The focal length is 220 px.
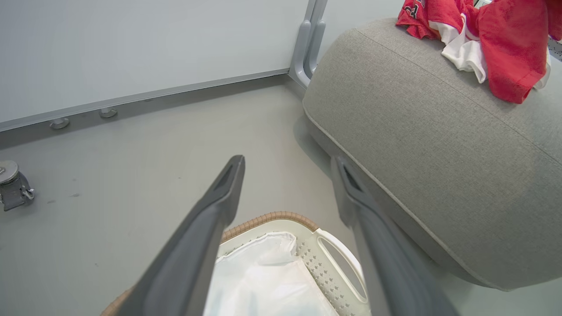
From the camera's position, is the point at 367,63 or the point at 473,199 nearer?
the point at 473,199

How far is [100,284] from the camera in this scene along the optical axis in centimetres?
31.9

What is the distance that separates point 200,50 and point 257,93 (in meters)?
0.249

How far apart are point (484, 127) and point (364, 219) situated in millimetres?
348

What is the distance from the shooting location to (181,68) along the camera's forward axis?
51.7 centimetres

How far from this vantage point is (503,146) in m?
0.283

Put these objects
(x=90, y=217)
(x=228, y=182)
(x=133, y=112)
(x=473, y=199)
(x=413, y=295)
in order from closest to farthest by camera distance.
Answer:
(x=413, y=295)
(x=228, y=182)
(x=473, y=199)
(x=90, y=217)
(x=133, y=112)

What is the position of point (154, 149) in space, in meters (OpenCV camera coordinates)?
(-0.301, -0.002, 0.499)

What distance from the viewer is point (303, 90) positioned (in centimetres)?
80.5

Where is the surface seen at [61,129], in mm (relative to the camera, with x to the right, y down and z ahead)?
(-518, -51, 474)

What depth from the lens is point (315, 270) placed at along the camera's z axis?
335mm

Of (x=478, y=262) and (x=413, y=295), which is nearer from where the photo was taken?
(x=413, y=295)

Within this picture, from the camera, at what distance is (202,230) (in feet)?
0.220

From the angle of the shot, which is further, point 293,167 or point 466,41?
point 293,167

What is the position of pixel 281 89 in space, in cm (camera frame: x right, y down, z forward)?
(0.2, -22.4, 77.8)

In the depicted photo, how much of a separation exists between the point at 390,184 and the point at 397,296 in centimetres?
41.1

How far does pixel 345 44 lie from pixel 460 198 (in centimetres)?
33.8

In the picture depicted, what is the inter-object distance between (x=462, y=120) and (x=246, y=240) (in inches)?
14.36

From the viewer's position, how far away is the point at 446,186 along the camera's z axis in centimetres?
33.8

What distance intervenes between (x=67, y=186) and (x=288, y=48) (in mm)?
661

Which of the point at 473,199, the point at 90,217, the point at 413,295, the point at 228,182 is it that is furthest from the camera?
the point at 90,217

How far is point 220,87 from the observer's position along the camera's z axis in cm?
70.8
